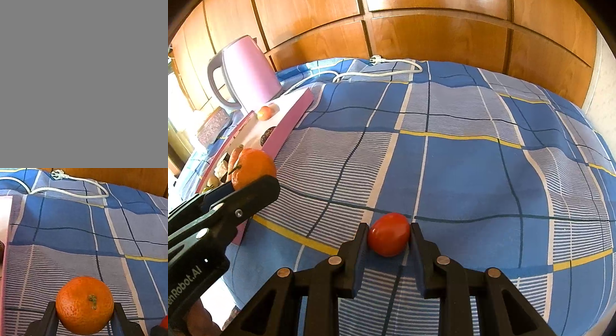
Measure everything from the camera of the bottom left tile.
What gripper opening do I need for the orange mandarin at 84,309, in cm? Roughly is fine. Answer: 4 cm
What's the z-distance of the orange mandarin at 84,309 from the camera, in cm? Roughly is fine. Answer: 10 cm
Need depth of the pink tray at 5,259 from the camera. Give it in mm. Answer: 174 mm
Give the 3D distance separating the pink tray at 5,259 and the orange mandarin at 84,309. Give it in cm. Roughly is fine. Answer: 12 cm
